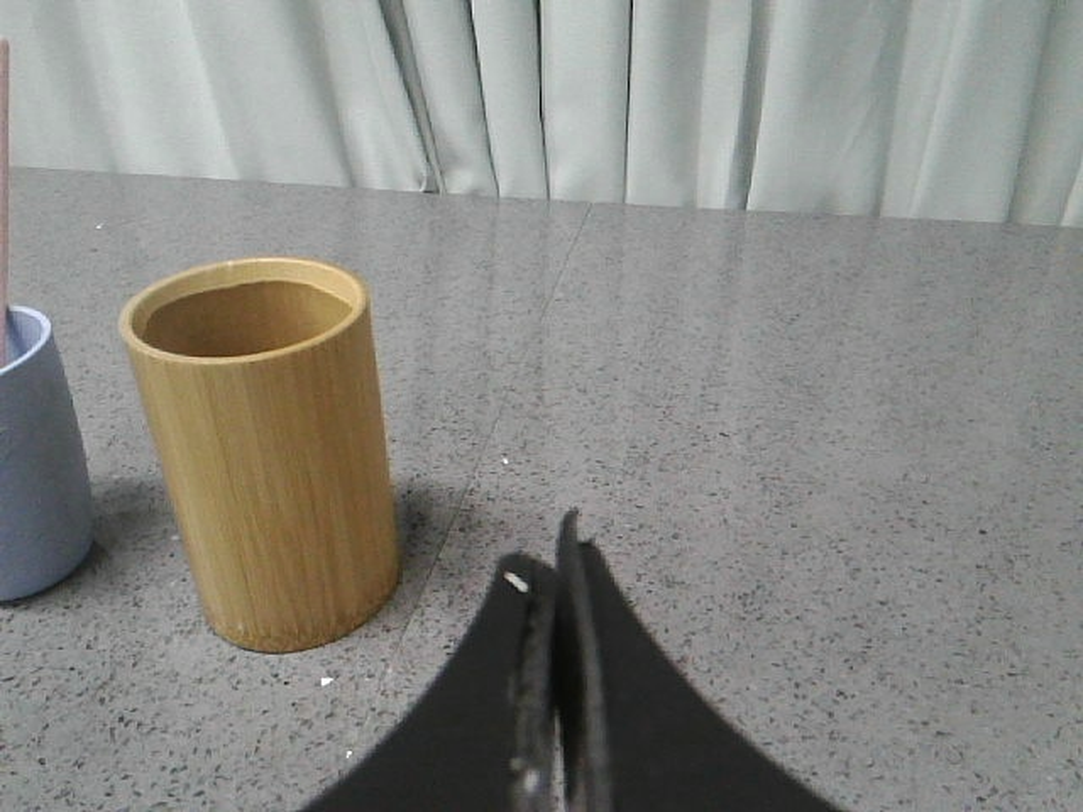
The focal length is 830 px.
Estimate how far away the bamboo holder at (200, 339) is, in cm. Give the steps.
Physical size ~ 14.9 cm
Edge pixels: (229, 263), (339, 635)
Apparent size = sqrt((339 - 229)**2 + (635 - 263)**2) = 388 px
Distance = focal length * physical size / apparent size = 830 * 14.9 / 388 = 31.9 cm
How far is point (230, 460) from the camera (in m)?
0.275
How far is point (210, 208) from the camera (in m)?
0.757
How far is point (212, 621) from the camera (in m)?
0.327
